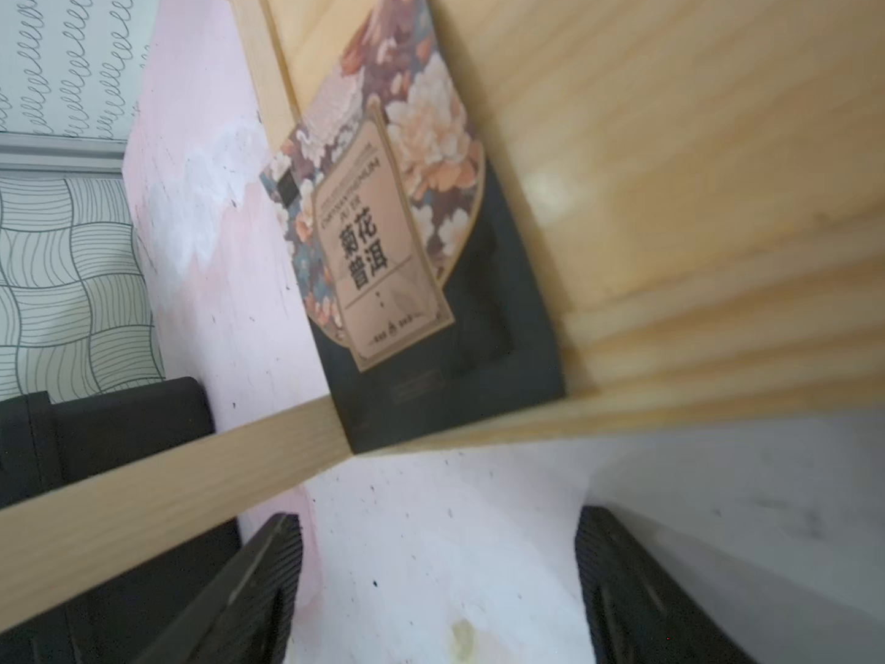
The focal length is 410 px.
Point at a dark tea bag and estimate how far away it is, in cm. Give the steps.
Location: (434, 334)
Opposite edges: (341, 58), (463, 424)
Span in the image = sqrt((463 - 341)**2 + (424 - 58)**2) = 386 px
True span ~ 8.9 cm
Depth = focal length * true span / span in the image = 410 * 8.9 / 386 = 9.5 cm
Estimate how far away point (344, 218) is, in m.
0.106
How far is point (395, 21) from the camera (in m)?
0.091
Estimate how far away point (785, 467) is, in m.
0.070
